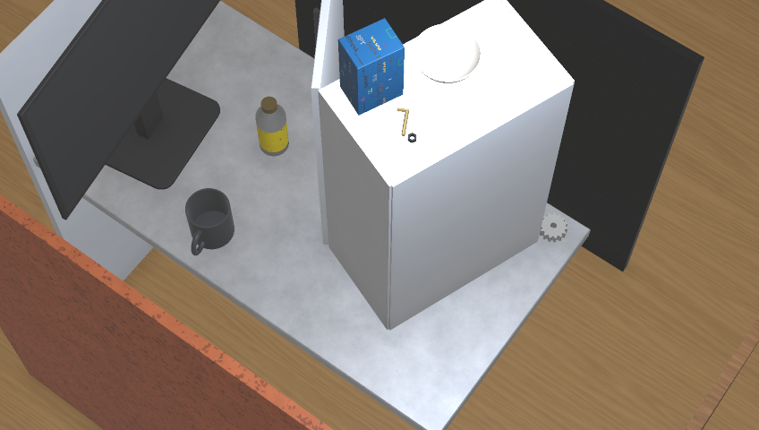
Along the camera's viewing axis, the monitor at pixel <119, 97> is 8.1ft out.
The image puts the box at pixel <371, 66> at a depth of 6.6ft.
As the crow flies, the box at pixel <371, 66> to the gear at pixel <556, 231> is 2.4ft.
